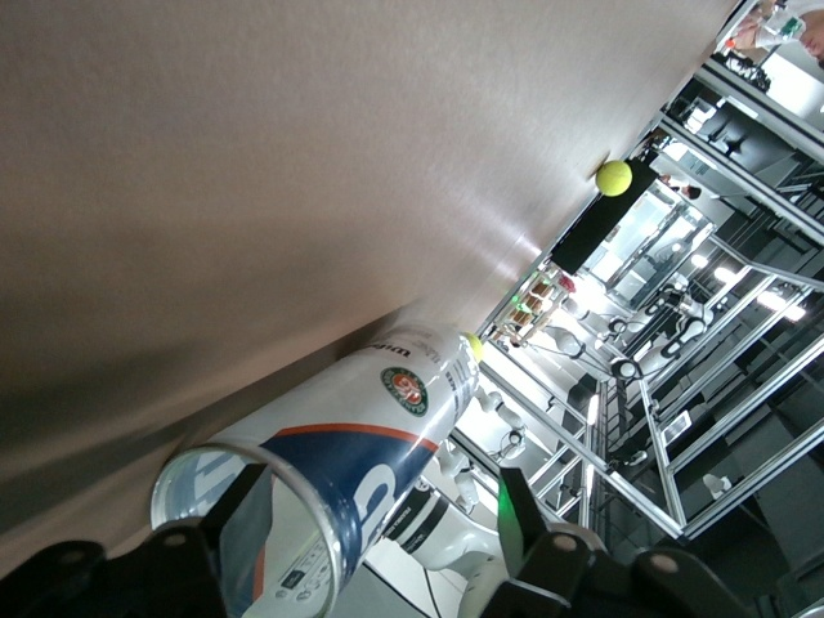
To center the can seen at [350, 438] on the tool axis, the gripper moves 1.3 cm to the left and 1.7 cm up.
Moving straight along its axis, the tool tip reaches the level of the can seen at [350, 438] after 1.6 cm.
